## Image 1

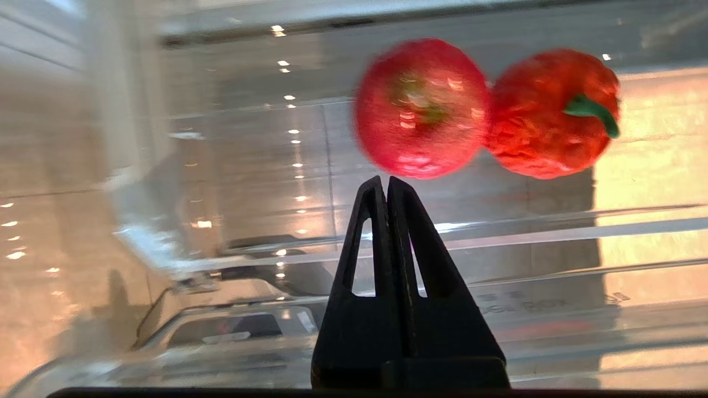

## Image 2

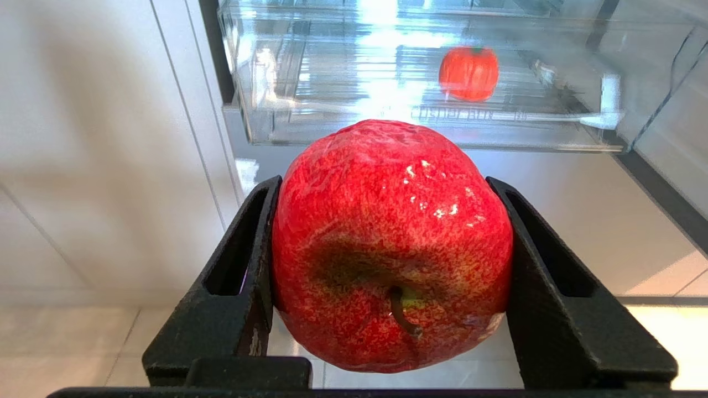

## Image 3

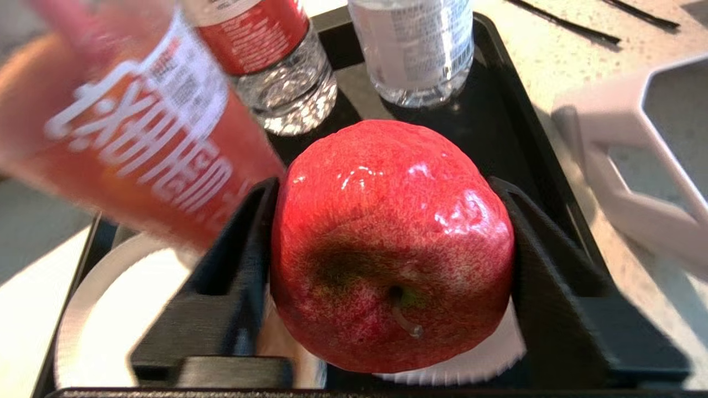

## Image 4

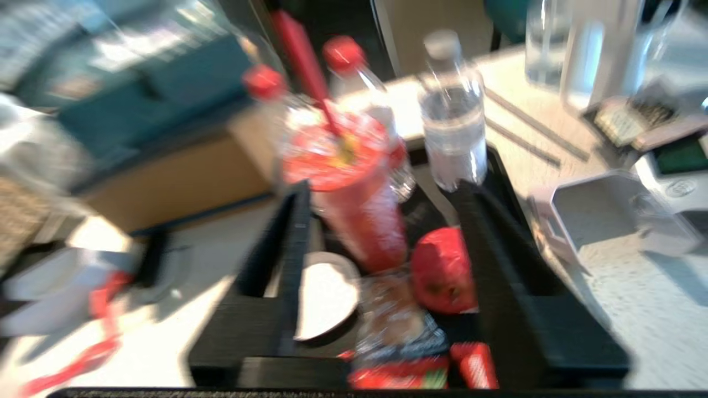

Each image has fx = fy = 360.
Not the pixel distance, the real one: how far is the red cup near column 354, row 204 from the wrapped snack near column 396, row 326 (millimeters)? 148
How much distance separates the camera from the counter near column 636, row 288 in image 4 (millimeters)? 328
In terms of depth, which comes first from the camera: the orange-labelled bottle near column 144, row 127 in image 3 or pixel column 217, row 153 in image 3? orange-labelled bottle near column 144, row 127 in image 3
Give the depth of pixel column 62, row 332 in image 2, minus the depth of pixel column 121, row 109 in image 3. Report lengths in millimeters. 954
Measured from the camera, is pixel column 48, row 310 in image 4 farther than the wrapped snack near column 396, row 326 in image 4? yes
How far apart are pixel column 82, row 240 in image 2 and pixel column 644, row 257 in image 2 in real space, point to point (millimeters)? 1492
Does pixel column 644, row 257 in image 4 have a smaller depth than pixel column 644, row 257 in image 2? yes
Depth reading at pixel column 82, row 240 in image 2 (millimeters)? 900
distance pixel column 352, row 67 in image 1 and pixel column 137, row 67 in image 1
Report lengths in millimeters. 194
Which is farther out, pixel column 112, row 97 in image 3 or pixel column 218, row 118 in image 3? pixel column 218, row 118 in image 3
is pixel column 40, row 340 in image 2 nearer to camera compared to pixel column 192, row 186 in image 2 no
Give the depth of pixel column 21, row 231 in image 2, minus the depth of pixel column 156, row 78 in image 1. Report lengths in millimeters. 549
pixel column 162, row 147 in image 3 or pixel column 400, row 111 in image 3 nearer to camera pixel column 162, row 147 in image 3
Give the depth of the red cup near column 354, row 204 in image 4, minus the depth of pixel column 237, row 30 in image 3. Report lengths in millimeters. 78
